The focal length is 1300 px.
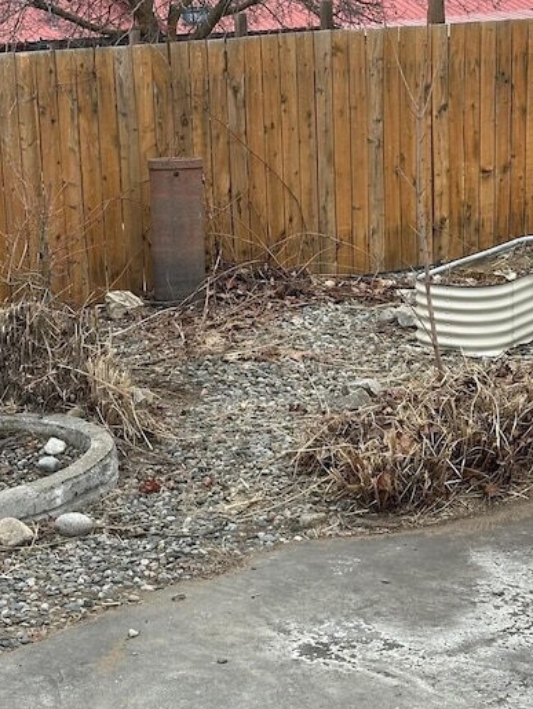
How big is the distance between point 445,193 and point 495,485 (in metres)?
4.41

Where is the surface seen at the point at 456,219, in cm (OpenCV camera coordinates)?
(140, -99, 964)

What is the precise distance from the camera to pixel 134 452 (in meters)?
5.90

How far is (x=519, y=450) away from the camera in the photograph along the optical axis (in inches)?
222

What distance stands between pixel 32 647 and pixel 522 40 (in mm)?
6890

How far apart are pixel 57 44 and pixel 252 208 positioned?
8907 mm

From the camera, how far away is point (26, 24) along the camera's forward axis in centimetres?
1492

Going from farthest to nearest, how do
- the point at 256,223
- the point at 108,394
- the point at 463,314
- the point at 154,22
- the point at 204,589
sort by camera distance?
1. the point at 154,22
2. the point at 256,223
3. the point at 463,314
4. the point at 108,394
5. the point at 204,589

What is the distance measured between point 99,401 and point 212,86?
3.32m

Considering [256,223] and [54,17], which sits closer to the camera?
[256,223]

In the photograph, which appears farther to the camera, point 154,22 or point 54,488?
point 154,22

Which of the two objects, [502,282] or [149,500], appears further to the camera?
[502,282]

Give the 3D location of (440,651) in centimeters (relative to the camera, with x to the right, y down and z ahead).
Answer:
(54, 93, 410)

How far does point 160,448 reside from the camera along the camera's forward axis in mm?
5981

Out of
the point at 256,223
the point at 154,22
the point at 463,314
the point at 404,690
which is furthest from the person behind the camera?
the point at 154,22

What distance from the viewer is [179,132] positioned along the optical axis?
8.59 meters

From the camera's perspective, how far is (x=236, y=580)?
4711 millimetres

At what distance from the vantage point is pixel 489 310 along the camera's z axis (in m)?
7.29

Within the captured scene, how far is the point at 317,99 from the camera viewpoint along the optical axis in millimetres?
8968

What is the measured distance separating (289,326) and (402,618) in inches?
148

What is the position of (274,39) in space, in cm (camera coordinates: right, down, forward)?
(6, -211, 872)

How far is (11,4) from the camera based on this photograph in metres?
13.1

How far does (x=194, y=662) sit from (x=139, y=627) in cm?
34
